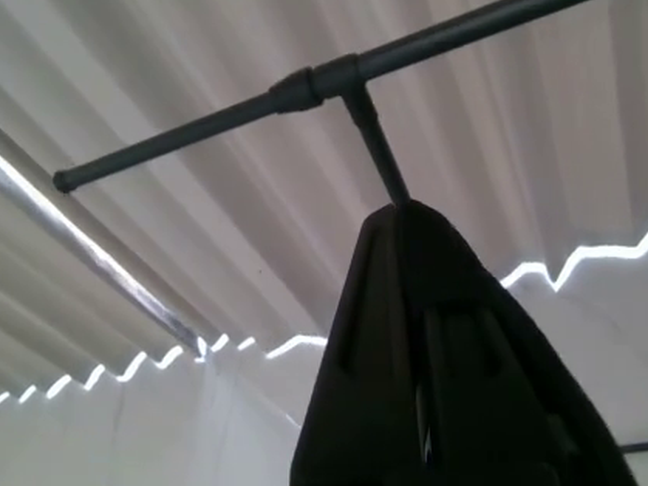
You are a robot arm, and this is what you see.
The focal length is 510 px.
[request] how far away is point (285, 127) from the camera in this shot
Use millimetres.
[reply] roughly 1155 millimetres
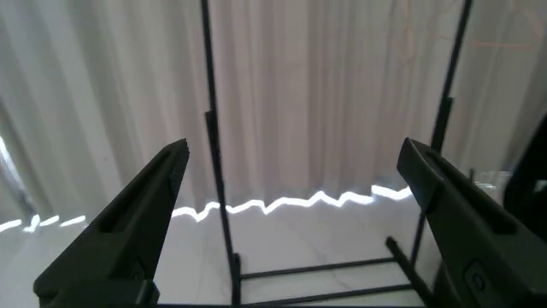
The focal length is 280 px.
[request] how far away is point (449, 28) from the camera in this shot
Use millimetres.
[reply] roughly 1305 millimetres
